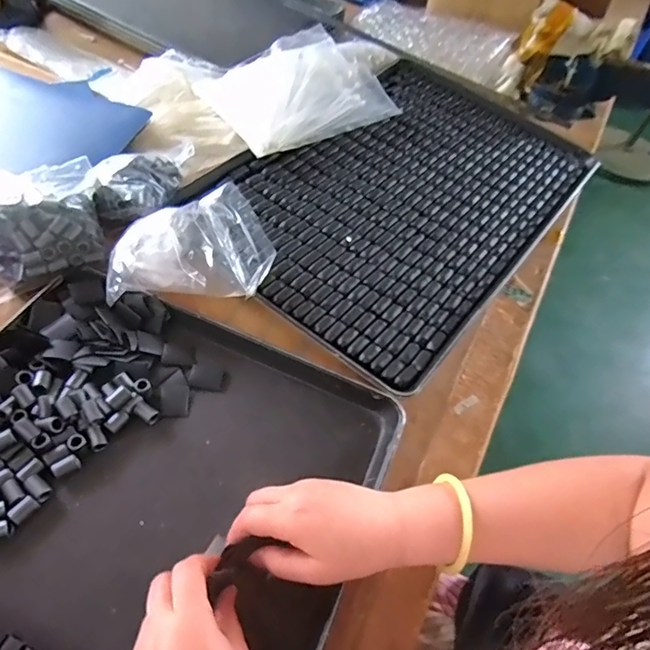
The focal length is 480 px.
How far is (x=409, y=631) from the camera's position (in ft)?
1.274

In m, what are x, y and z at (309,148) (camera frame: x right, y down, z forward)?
(-0.022, -0.259, 0.702)

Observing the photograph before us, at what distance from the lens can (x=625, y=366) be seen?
1.557 meters

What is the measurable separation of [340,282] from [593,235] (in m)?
1.757

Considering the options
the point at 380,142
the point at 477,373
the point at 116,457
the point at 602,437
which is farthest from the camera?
the point at 602,437

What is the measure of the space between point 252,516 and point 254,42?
0.949 m

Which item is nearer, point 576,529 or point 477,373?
point 576,529

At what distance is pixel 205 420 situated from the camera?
45.7cm

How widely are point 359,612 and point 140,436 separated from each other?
241 mm

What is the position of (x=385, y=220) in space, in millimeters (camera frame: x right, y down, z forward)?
(81, -139, 637)

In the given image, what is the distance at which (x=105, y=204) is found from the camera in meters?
0.556

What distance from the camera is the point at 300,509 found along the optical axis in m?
0.344

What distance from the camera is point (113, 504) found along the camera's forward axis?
40.6cm

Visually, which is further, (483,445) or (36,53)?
(36,53)

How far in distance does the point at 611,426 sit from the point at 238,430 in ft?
4.409

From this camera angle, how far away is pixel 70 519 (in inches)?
15.59

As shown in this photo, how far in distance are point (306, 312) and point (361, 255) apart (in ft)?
0.381

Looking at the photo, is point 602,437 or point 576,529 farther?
point 602,437

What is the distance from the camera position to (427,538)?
340 millimetres

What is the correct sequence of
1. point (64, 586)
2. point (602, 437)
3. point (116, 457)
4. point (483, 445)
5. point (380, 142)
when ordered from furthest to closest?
point (602, 437)
point (380, 142)
point (483, 445)
point (116, 457)
point (64, 586)

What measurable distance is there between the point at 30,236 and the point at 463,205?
53.8cm

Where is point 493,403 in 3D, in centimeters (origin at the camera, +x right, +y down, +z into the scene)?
(18.6, 8.7, 53.0)

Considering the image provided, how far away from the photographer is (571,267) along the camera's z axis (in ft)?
5.897
